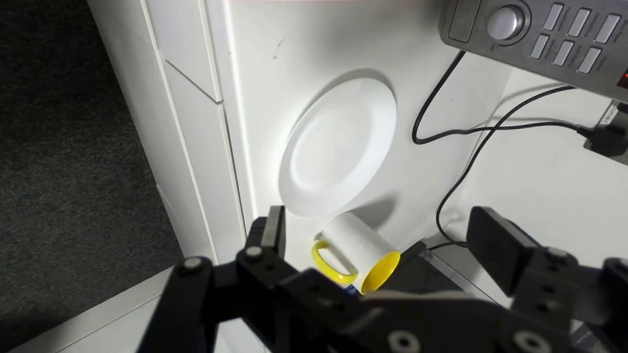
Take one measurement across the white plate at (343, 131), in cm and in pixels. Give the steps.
Real size ≈ 19.1 cm
Edge pixels: (292, 211), (382, 83)
Size in pixels = sqrt((382 - 292)^2 + (211 - 83)^2) = 156 px
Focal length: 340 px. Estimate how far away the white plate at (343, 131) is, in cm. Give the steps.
Depth = focal length * real size / size in pixels = 340 * 19.1 / 156 = 41.6 cm
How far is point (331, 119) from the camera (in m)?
0.381
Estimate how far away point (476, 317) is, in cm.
8.0
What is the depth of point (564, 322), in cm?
7.8
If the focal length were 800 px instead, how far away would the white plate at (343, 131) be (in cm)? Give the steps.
Depth = focal length * real size / size in pixels = 800 * 19.1 / 156 = 97.9 cm
